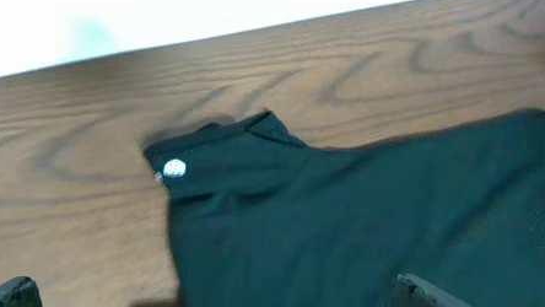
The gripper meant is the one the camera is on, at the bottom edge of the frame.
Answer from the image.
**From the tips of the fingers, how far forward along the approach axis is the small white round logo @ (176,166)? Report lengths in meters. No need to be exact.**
0.26 meters

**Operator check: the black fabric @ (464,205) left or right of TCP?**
Right

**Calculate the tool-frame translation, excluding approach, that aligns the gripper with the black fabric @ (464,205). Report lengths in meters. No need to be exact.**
0.28 meters to the right, then 0.17 meters down

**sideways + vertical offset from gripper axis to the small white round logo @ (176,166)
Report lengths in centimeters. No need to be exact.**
4 centimeters to the left, then 10 centimeters down

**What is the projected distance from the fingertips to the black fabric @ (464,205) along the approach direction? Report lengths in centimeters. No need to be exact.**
30 centimeters

